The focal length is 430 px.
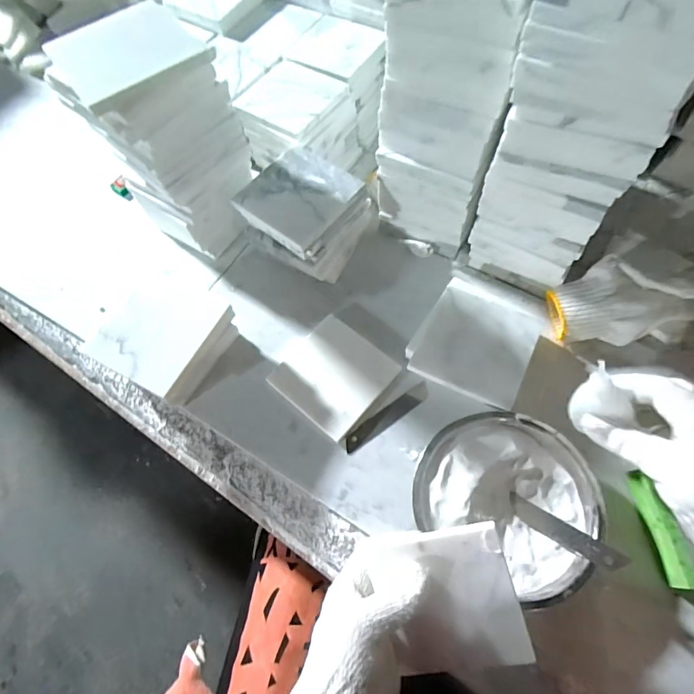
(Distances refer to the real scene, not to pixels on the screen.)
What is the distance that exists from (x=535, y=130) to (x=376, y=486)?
1.053ft

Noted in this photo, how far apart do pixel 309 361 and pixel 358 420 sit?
0.265 feet

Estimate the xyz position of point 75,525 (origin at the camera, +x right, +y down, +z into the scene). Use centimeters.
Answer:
(-72.2, 47.5, 113.7)

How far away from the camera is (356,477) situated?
16.02 inches

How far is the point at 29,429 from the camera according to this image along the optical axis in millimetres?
1197

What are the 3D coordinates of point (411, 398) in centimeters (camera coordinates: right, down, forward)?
(6.6, 5.3, 43.6)

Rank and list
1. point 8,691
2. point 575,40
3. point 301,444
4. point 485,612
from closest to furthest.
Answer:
1. point 575,40
2. point 485,612
3. point 301,444
4. point 8,691

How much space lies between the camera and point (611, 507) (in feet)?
1.264

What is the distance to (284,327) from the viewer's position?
0.472 m

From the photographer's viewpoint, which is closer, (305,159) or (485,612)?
(485,612)

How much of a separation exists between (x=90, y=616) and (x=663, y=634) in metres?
1.204

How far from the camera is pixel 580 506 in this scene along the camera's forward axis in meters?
0.357

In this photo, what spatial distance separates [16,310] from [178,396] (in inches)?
10.71

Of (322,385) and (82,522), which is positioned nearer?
(322,385)

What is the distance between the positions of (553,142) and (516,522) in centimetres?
30.4

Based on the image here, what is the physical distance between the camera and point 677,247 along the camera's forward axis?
48.6 cm

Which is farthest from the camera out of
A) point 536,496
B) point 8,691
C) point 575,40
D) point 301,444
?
point 8,691

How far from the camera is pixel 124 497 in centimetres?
115.9

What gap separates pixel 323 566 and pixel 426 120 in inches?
15.93

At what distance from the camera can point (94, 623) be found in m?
1.038

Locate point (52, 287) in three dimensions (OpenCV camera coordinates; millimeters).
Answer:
(-353, -71, 514)

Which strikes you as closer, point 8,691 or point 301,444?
point 301,444

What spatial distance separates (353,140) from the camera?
555mm
